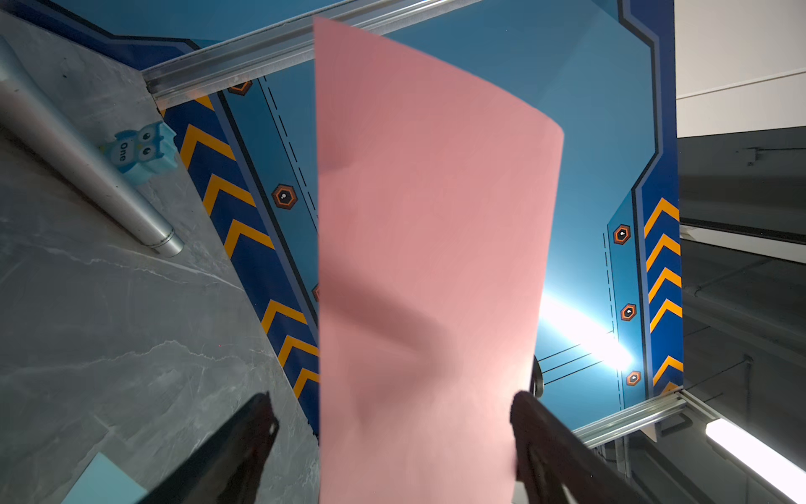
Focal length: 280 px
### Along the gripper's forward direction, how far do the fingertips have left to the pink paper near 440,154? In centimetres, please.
4.1

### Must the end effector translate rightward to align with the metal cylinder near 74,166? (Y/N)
N.

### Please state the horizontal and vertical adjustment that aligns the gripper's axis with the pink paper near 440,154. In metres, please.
0.016 right, 0.070 up

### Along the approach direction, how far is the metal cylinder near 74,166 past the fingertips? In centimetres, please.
18.2

